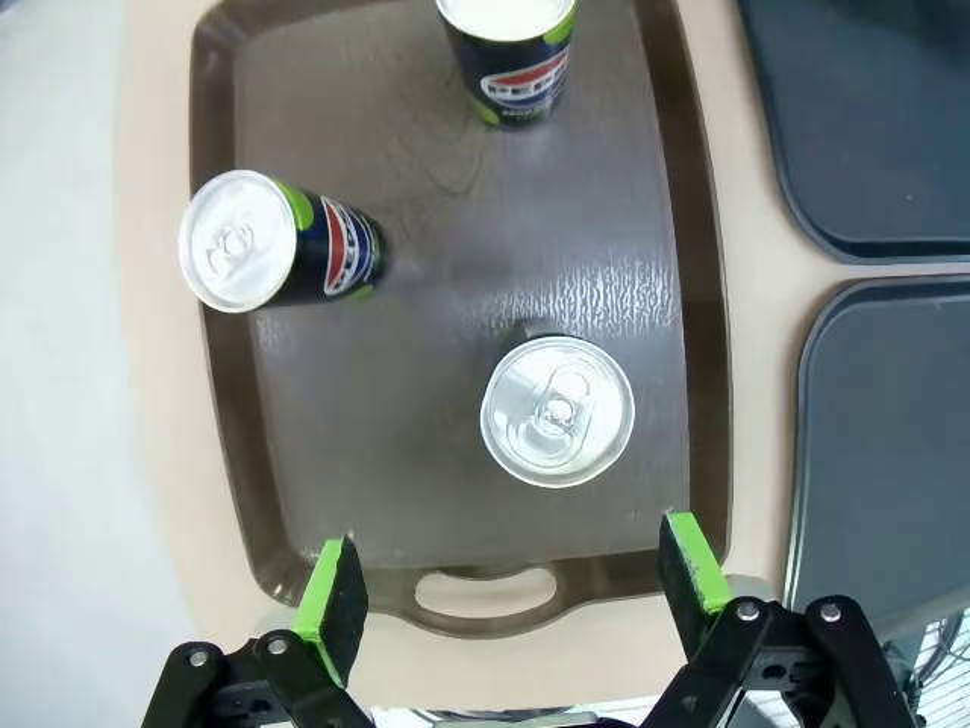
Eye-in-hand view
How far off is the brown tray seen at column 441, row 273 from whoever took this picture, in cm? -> Around 29.6 centimetres
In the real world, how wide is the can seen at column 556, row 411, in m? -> Around 0.051 metres
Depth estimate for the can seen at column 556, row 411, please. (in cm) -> Around 17.8 centimetres
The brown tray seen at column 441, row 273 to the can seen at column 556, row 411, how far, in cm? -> Around 14.3 centimetres
